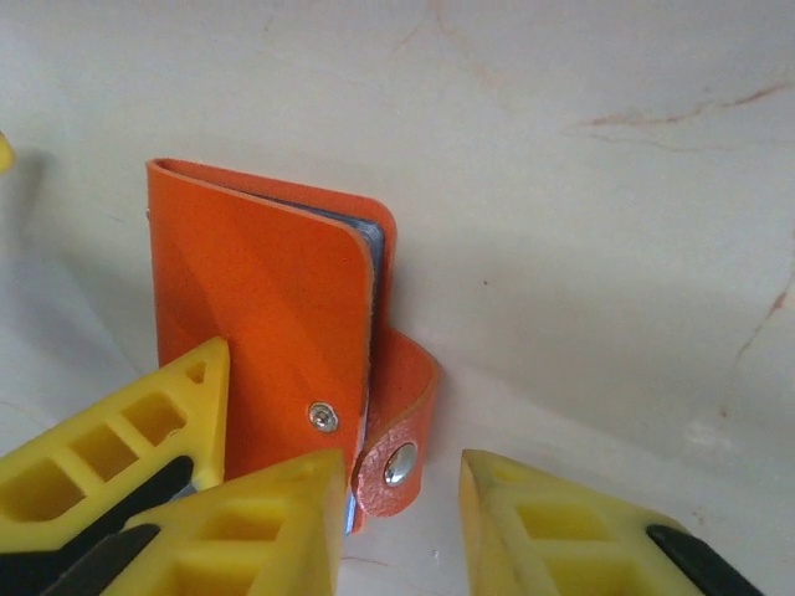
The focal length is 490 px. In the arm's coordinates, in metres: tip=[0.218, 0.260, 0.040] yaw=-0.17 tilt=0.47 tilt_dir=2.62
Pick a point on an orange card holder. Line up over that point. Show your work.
Orange card holder: pixel (261, 311)
Going straight down, the gripper lands at: (435, 427)
Error right in the image ~ -0.042 m
Error up in the image ~ 0.022 m
Image right, in the arm's axes = (cos(yaw), sin(yaw)) = (cos(-0.17), sin(-0.17)) = (0.986, -0.169)
Image up, in the arm's axes = (-sin(yaw), cos(yaw)) = (0.169, 0.986)
Move = error right * image right + error up * image up = -0.042 * (0.986, -0.169) + 0.022 * (0.169, 0.986) = (-0.038, 0.029) m
Target = tip + move = (0.218, 0.260) + (-0.038, 0.029) = (0.180, 0.289) m
Distance to move = sqrt((-0.038)**2 + 0.029**2) = 0.048 m
Lined up before moving (within 0.02 m)? 0.048 >= 0.02, so no
